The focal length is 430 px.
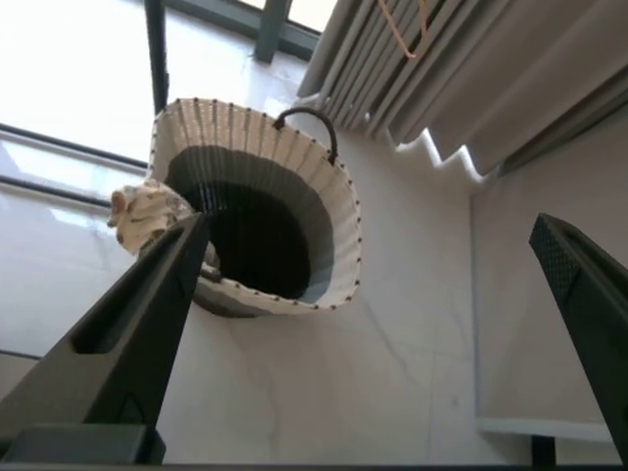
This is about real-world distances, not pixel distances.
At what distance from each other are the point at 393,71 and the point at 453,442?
44.41 inches

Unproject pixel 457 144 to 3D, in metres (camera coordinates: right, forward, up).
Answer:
(0.487, 1.407, 0.308)

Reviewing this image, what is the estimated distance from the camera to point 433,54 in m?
1.110

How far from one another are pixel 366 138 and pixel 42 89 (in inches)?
38.67

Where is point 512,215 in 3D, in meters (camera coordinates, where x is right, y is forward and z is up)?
(0.664, 1.378, 0.068)

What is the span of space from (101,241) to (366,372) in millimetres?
814

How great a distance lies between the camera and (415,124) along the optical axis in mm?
1370

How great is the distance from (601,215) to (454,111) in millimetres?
532

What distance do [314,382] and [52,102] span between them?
1.069 metres

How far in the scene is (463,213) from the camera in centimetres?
151.7

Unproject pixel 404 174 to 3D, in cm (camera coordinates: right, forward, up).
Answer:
(31.9, 146.2, 21.2)

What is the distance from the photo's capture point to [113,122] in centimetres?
124.1

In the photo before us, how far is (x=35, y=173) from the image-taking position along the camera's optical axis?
1.132 meters

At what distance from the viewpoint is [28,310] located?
1027 mm

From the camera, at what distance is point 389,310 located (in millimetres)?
1308

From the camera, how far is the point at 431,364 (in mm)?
1299

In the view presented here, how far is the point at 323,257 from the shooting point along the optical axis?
3.346 feet

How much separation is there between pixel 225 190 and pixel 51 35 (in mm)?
737
